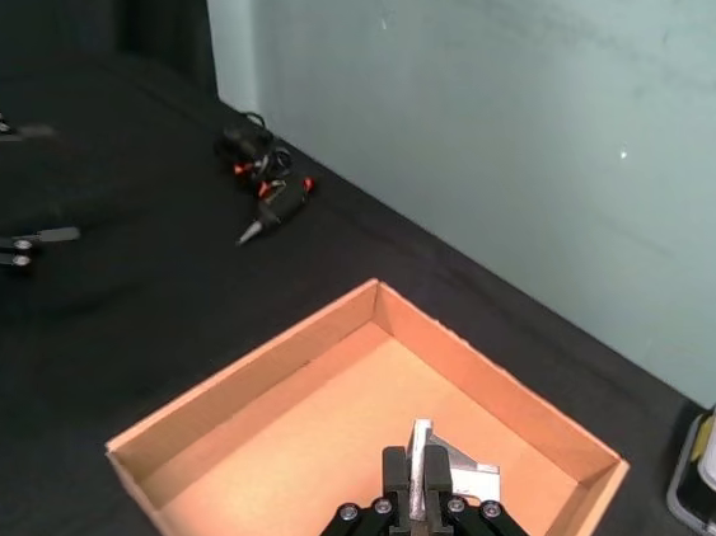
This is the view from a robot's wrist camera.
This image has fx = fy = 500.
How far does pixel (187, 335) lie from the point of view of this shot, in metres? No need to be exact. 0.36 metres
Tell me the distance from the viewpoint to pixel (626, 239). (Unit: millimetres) 627 millimetres
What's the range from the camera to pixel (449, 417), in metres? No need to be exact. 0.33 metres
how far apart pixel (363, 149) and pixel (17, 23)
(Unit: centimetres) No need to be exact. 53 centimetres
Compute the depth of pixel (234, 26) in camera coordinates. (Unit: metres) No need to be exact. 0.98 metres
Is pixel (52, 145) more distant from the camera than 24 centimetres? yes
